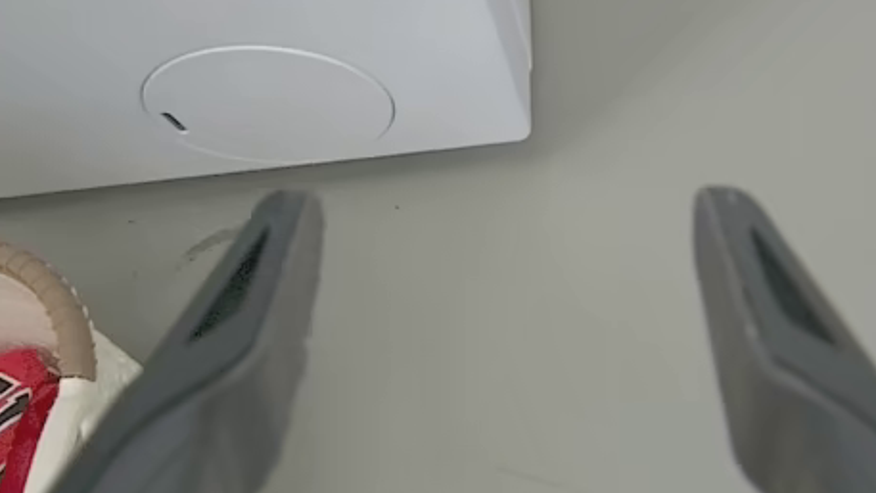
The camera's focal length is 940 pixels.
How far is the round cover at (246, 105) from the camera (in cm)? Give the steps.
Actual size ≈ 11.4 cm
Edges: (140, 105), (391, 105)
Size in the image = 391 − 140 = 251 px
Depth = focal length × actual size / size in the image = 940 × 11.4 / 251 = 42.7 cm
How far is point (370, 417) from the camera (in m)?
0.454
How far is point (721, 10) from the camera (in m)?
0.519
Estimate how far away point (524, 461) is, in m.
0.430
